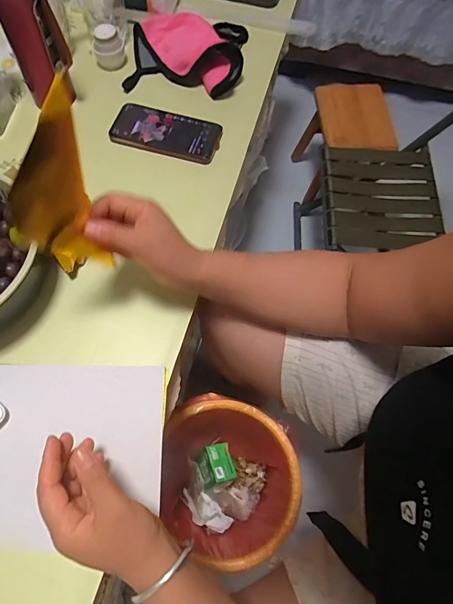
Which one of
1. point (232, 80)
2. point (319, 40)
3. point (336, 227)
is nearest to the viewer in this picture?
point (232, 80)

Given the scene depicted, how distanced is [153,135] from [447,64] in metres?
1.18

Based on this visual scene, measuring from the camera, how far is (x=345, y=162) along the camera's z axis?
89.2 cm

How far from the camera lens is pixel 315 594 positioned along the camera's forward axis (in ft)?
1.28

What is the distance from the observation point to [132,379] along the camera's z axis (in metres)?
0.41

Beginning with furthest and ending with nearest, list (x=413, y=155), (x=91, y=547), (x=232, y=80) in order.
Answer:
(x=413, y=155) > (x=232, y=80) > (x=91, y=547)

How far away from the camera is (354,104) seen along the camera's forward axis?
1.01 meters

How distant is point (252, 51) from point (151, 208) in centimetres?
56.9

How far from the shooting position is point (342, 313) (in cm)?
42.8

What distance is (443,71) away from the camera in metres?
1.29

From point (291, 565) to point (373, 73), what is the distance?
1490mm

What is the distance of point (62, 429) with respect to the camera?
38.7cm

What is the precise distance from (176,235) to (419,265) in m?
0.23

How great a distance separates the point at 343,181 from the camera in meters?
0.87

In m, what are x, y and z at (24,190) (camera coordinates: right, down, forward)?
(-0.173, -0.094, 0.301)

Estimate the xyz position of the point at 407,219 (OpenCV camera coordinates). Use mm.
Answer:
(387, -175, 842)

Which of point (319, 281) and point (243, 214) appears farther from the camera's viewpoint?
point (243, 214)

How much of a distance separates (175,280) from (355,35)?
1.21 m

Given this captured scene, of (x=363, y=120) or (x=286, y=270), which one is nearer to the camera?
(x=286, y=270)

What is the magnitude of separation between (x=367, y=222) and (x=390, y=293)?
524 mm

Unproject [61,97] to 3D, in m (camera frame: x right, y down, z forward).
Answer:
(-0.124, -0.151, 0.269)

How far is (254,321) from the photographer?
45.5cm

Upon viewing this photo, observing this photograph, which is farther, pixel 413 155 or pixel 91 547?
pixel 413 155
